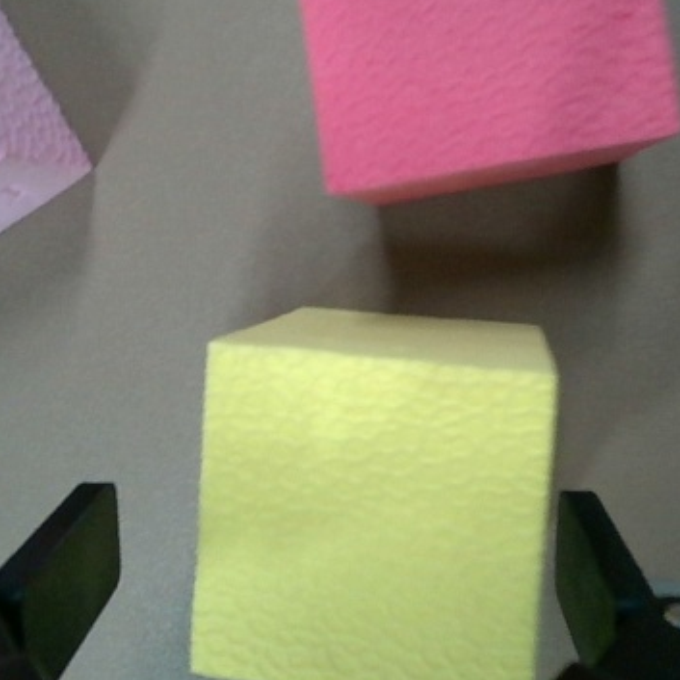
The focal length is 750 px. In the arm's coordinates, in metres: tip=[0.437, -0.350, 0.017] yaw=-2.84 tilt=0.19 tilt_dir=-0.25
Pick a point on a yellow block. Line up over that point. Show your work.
Yellow block: pixel (376, 497)
Spot straight below the gripper: (338, 527)
Offset right in the picture ~ 0.015 m
Offset up in the picture ~ 0.019 m
Picture right, in the arm's axes = (cos(yaw), sin(yaw)) = (cos(-2.84), sin(-2.84)) = (-0.955, -0.297)
Picture up, in the arm's axes = (-sin(yaw), cos(yaw)) = (0.297, -0.955)
Move = offset right * picture right + offset up * picture up = 0.015 * (-0.955, -0.297) + 0.019 * (0.297, -0.955) = (-0.009, -0.023) m
New position = tip + move = (0.437, -0.350) + (-0.009, -0.023) = (0.428, -0.373) m
Length of the move = sqrt((-0.009)**2 + (-0.023)**2) = 0.025 m
Lined up before the move (within 0.02 m)? 0.025 >= 0.02, so no
